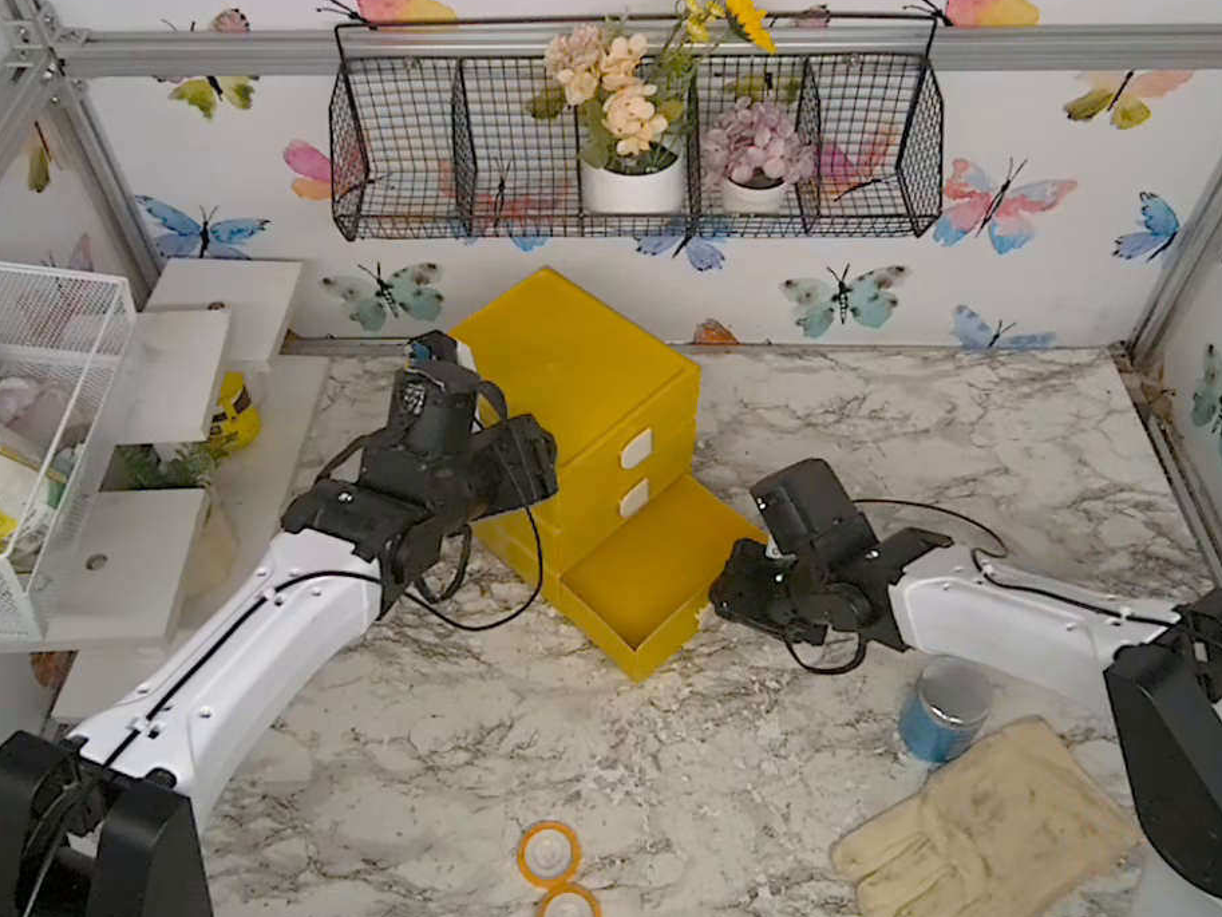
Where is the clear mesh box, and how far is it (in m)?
(16, 375), 0.762 m
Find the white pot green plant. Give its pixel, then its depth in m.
(133, 467), 0.966 m
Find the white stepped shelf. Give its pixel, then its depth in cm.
(209, 450), 96.8 cm
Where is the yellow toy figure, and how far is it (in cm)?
(236, 417), 108.1 cm
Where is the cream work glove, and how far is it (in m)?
(949, 864), 0.847 m
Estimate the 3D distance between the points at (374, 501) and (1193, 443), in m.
1.009
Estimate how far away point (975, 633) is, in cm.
61.2
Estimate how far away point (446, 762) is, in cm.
91.3
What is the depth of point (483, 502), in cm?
73.7
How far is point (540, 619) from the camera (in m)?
1.003
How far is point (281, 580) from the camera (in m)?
0.548
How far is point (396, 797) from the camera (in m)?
0.893
